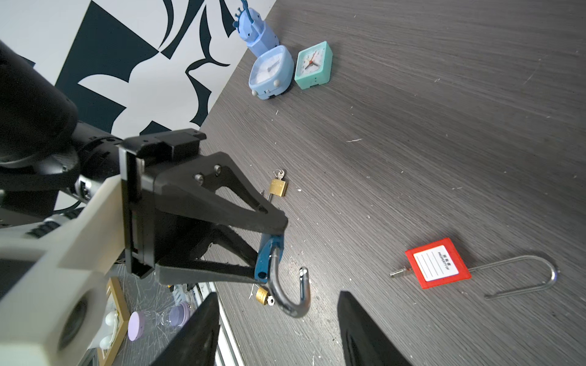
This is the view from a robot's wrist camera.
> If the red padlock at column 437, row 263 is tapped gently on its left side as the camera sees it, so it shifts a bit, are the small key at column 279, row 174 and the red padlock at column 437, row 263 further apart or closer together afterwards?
Further apart
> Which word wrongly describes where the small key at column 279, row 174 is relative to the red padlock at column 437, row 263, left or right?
Right
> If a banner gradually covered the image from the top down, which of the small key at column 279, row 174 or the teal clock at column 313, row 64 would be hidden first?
The teal clock
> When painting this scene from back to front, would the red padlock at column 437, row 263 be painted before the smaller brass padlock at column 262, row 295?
No
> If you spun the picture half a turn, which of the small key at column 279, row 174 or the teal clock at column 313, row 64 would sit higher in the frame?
The small key
